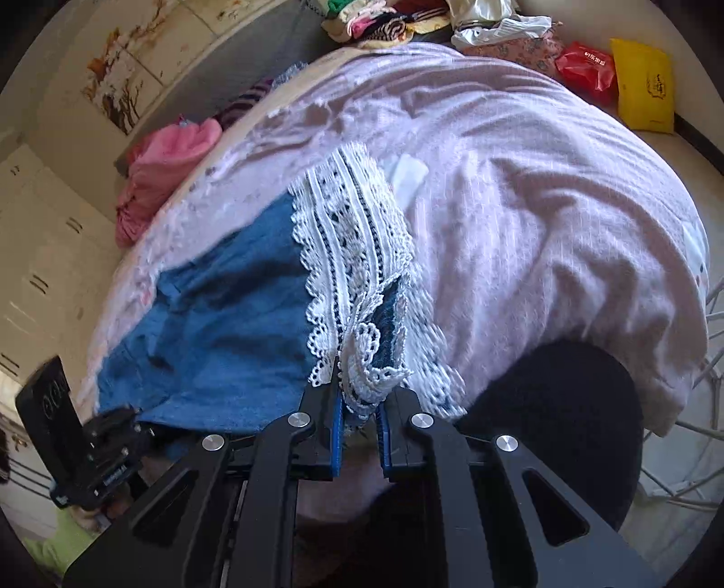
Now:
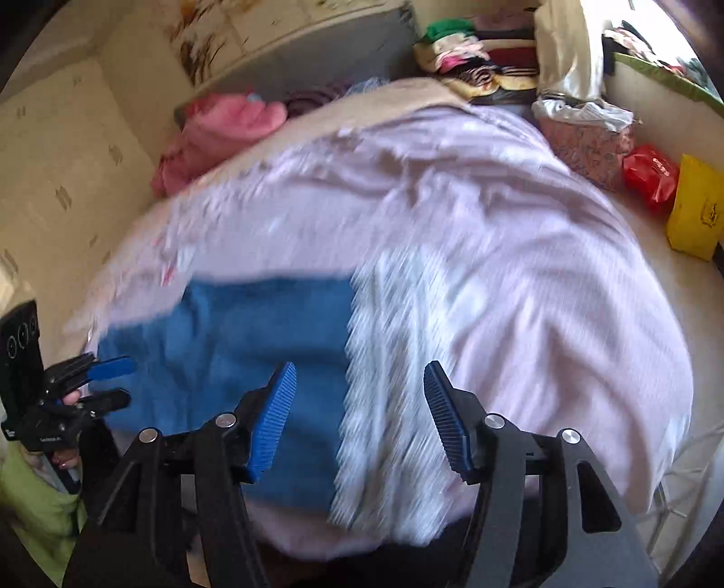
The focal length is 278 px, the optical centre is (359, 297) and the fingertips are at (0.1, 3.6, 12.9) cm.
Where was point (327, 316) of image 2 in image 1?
[277, 237]
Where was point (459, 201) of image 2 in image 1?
[382, 110]
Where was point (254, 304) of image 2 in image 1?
[212, 264]
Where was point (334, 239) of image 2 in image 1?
[277, 186]
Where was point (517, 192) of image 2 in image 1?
[436, 87]
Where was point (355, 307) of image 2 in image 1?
[297, 210]
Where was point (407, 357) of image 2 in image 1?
[354, 218]
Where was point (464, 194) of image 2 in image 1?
[385, 104]
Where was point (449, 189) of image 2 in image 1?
[370, 106]
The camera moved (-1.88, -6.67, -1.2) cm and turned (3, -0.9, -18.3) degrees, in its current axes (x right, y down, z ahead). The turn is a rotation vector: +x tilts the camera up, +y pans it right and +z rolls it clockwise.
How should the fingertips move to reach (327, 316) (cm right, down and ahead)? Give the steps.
Match in image 1: (277, 237)
Lens distortion: small
With the camera's turn undone = (277, 237) rotated by (-3, 0.9, 18.3) degrees = (303, 230)
Parallax in y = 230 - 316 = -86 px
Pixels from centre = 230 - 297 = -67 px
Depth = (focal length × move down - pixels from centre × move ahead) / parallax = (278 × (-6.67) - (-67) × (-1.2)) / (-86) = (-1854.26 - 80.4) / (-86) = -1934.66 / (-86) = 22.5 cm
Right of the camera = (x - centre x) × depth / focal length = (327 - 359) × 22.5 / 278 = -2.6 cm
Down from the camera = (y - centre y) × depth / focal length = (316 - 297) × 22.5 / 278 = 1.5 cm
From the fingertips = (right, down, depth) - fingertips = (-2.6, 1.5, 22.5) - (0.1, 3.6, 12.9) = (-2.7, -2.1, 9.6) cm
Between the fingers? no
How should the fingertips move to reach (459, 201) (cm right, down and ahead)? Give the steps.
Match in image 1: (382, 110)
Lens distortion: too large to triangulate
Depth ≈ 27.6 cm
Right of the camera ≈ 10.9 cm
Down from the camera ≈ -10.5 cm
From the fingertips = (right, down, depth) - fingertips = (10.9, -10.5, 27.6) - (0.1, 3.6, 12.9) = (10.8, -14.1, 14.7) cm
Between the fingers? no
